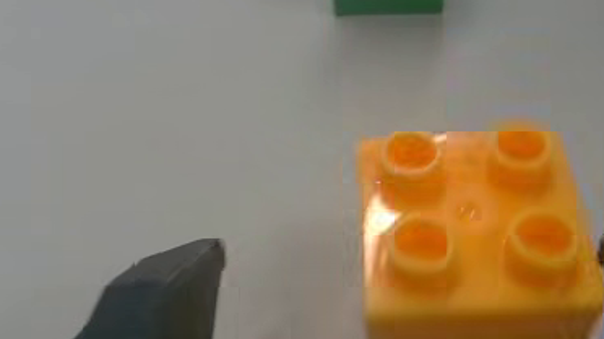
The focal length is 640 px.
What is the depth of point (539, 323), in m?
0.083
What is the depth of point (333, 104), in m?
0.160
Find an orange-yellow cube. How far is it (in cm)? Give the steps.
Position in the image: (484, 286)
Edges: (364, 275), (596, 264)
Span in the image = sqrt((596 - 364)^2 + (275 - 264)^2) = 232 px
Actual span ≈ 3.0 cm
Distance = focal length * actual span / span in the image = 640 * 3.0 / 232 = 8.3 cm
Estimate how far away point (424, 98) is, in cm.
15.9
